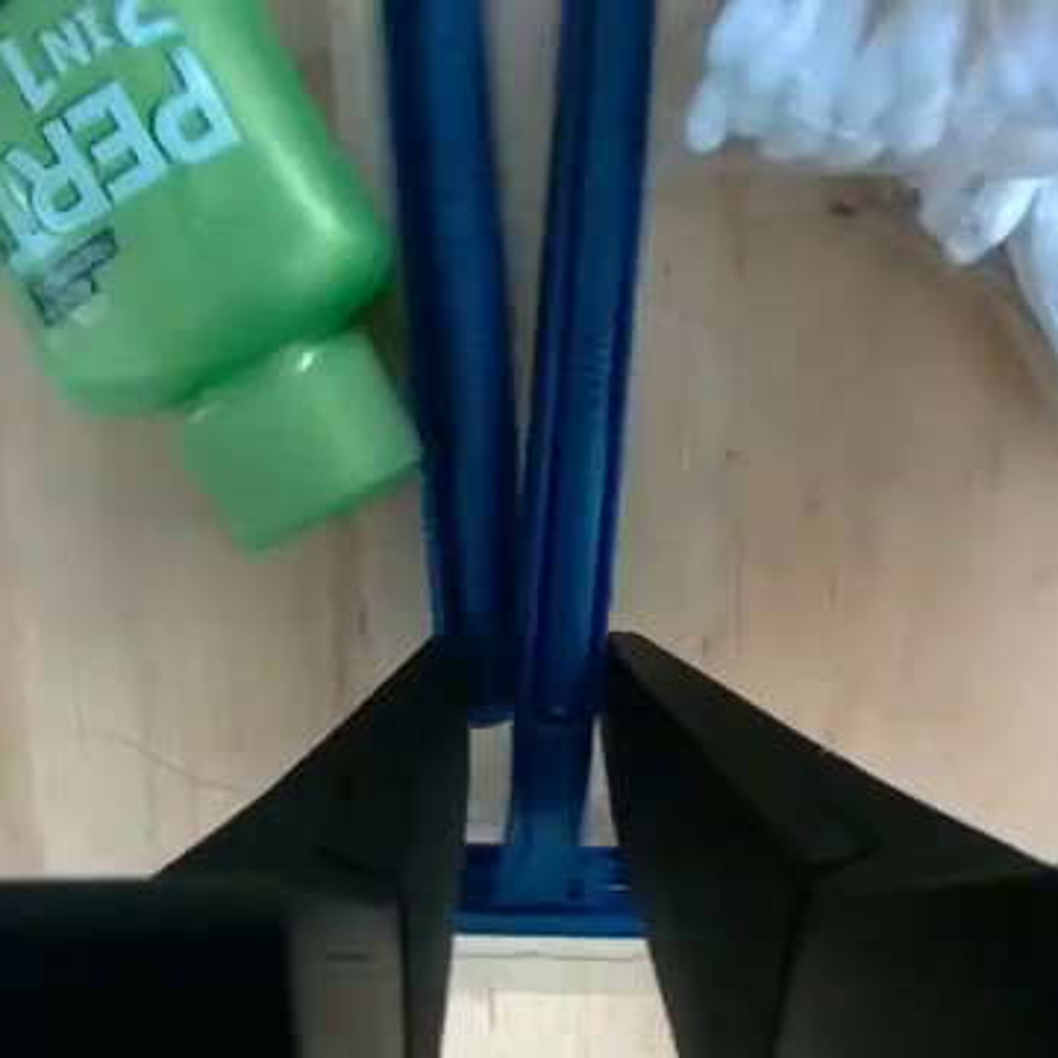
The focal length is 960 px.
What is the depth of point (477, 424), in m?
0.103
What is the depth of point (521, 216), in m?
0.108
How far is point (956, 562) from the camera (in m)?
0.115
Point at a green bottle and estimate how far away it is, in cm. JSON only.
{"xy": [151, 171], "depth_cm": 8.7}
